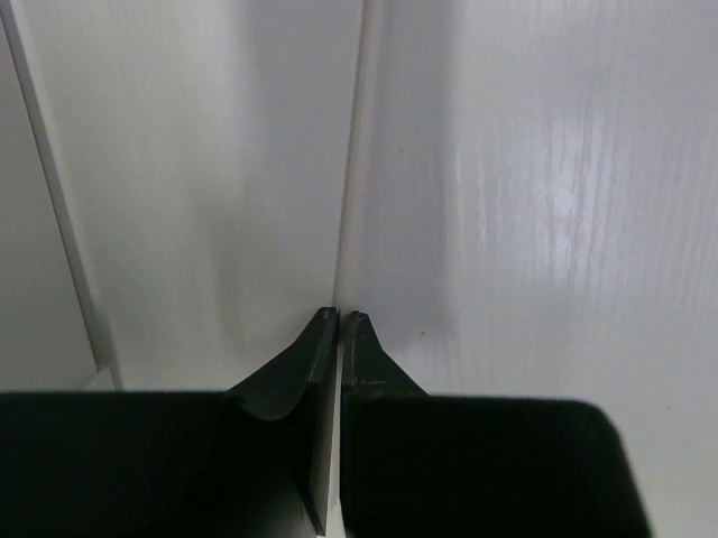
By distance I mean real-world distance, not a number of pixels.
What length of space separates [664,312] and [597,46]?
0.302ft

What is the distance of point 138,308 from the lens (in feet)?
0.485

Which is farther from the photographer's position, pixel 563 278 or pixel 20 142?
pixel 563 278

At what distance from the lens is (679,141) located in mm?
136

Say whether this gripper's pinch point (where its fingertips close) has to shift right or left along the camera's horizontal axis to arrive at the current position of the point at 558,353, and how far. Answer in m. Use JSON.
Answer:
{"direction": "right", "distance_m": 0.077}

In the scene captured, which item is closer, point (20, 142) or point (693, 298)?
point (20, 142)

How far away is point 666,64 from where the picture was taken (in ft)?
0.424

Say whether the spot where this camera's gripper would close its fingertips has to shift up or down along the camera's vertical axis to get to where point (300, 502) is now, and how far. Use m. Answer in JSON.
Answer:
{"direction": "down", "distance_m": 0.025}

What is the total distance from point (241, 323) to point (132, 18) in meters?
0.096

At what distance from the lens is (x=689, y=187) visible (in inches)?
5.53

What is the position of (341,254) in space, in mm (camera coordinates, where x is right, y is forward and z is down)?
(-6, 144, -6)

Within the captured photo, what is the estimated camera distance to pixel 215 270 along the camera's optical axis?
0.145 m

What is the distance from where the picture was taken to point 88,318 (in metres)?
0.145

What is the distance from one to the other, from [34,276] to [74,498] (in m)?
0.127

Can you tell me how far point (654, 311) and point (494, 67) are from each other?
100 millimetres

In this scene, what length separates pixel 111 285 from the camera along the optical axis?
145 mm

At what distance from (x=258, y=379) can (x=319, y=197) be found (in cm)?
6.8

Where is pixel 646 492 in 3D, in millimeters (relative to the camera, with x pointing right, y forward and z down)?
(20, 30, 15)

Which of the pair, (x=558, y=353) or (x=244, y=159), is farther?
(x=558, y=353)

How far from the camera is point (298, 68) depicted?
127 mm

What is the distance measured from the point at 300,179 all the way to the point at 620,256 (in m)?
0.109

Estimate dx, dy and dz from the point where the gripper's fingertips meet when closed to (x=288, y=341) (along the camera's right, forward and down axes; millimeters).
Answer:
(-18, 3, 7)

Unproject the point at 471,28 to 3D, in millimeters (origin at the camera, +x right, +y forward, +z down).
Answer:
(32, 125, -70)

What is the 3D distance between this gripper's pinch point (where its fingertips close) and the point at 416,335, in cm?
2.7

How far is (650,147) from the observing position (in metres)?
0.136
